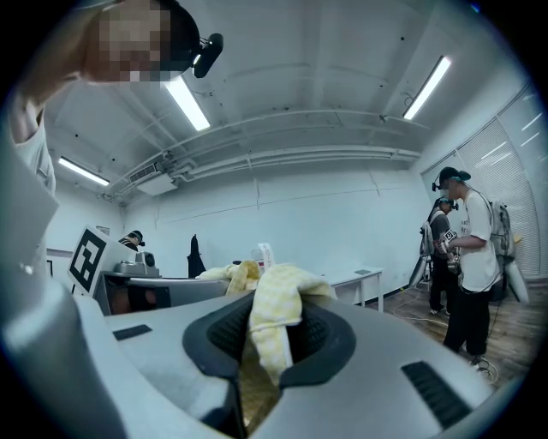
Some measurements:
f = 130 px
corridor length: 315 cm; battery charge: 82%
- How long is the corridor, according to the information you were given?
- The corridor is 315 cm long.
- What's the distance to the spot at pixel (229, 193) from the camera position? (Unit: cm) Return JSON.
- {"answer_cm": 233}
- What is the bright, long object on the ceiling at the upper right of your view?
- A strip light
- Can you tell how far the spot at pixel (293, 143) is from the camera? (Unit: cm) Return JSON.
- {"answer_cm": 234}
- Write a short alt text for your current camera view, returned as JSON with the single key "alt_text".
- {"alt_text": "Fisheye view of a white-walled room with ceiling strip lights, a gripper in the foreground and people wearing caps nearby"}
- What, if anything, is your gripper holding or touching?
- The gripper is touching a pale yellow and white checked piece of fabric.
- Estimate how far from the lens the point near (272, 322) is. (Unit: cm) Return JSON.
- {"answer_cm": 8}
